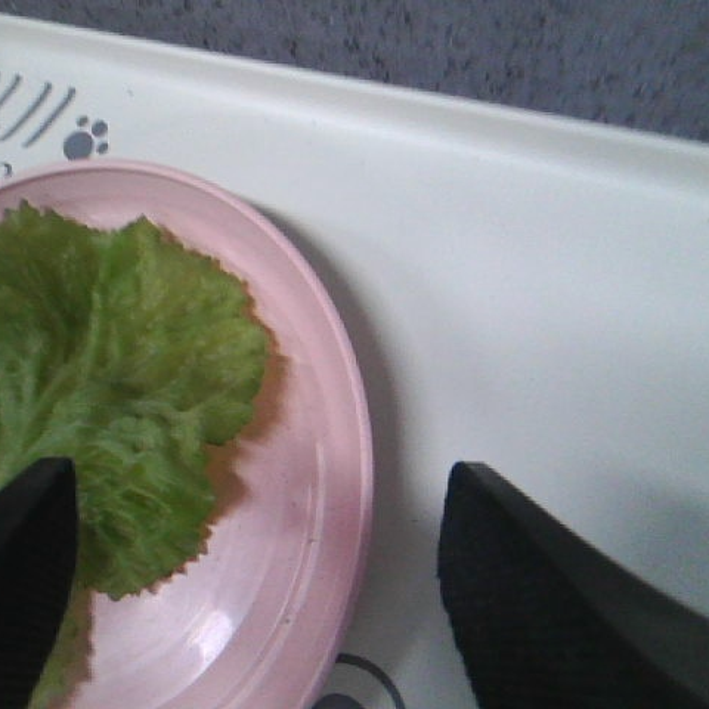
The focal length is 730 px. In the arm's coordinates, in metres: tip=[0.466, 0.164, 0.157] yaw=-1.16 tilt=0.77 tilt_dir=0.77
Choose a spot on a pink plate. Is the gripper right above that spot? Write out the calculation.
Pink plate: pixel (240, 631)
Spot straight below the gripper: (355, 546)
Error right in the picture ≈ -0.036 m
Error up in the picture ≈ -0.022 m
Picture right, in the arm's axes = (cos(yaw), sin(yaw)) = (cos(-1.16), sin(-1.16)) = (0.399, -0.917)
Picture up, in the arm's axes = (-sin(yaw), cos(yaw)) = (0.917, 0.399)
Move = error right × picture right + error up × picture up = -0.036 × (0.399, -0.917) + (-0.022) × (0.917, 0.399) = (-0.035, 0.024) m
New position = tip + move = (0.466, 0.164) + (-0.035, 0.024) = (0.431, 0.188) m
Length of the move = √((-0.035)² + 0.024²) = 0.042 m
Lined up (within 0.02 m)? 0.042 ≥ 0.02, so no
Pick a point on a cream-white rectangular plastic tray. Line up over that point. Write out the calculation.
Cream-white rectangular plastic tray: pixel (528, 269)
Spot straight below the gripper: (355, 546)
Error right in the picture ≈ 0.051 m
Error up in the picture ≈ 0.080 m
Picture right, in the arm's axes = (cos(yaw), sin(yaw)) = (cos(-1.16), sin(-1.16)) = (0.399, -0.917)
Picture up, in the arm's axes = (-sin(yaw), cos(yaw)) = (0.917, 0.399)
Move = error right × picture right + error up × picture up = 0.051 × (0.399, -0.917) + 0.080 × (0.917, 0.399) = (0.094, -0.015) m
New position = tip + move = (0.466, 0.164) + (0.094, -0.015) = (0.560, 0.149) m
Length of the move = √(0.094² + (-0.015)²) = 0.095 m
Lined up to begin with (within 0.02 m)? 0.095 ≥ 0.02, so no
